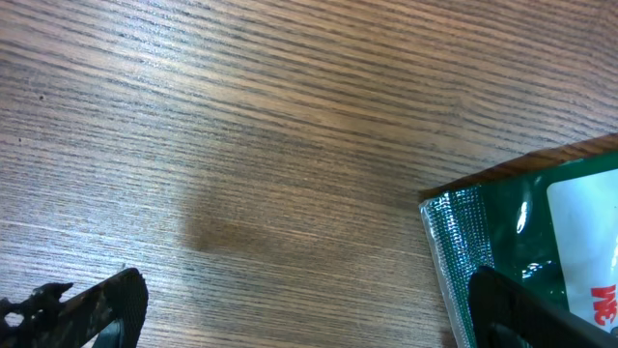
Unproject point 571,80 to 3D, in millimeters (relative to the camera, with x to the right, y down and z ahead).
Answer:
(92, -33, 109)

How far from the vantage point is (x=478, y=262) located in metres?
0.111

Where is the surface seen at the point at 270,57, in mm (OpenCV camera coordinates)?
(-13, -39, 103)

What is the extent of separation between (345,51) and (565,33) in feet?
0.247

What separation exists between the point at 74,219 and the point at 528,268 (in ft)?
0.534

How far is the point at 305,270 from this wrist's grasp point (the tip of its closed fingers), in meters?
0.027

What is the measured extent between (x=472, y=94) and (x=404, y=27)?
3.3 centimetres

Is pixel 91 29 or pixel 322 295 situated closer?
pixel 91 29

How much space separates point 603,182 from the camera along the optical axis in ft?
0.341

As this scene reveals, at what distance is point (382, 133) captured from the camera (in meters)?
0.110

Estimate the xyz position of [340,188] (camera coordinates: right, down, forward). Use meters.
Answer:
(0.011, 0.005, 0.114)

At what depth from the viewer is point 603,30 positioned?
10.5 cm

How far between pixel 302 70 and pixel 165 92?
0.046m

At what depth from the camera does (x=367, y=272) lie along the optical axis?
0.403 ft

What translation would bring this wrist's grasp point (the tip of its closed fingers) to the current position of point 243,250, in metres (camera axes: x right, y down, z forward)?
(-0.024, -0.005, 0.023)

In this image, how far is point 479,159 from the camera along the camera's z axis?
11.4cm

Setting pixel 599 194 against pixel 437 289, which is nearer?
pixel 599 194

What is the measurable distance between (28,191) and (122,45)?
62 millimetres

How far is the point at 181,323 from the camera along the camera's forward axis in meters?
0.125

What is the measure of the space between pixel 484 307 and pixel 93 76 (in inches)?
5.42

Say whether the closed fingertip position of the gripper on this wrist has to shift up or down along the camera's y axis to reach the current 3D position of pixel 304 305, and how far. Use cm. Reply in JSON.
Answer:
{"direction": "down", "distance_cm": 1.9}

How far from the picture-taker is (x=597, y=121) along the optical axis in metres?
0.112

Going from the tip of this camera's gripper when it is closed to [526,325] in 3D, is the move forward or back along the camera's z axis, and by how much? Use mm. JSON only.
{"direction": "back", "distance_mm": 26}

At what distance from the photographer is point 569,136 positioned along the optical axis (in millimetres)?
113

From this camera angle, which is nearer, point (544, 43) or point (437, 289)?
point (544, 43)
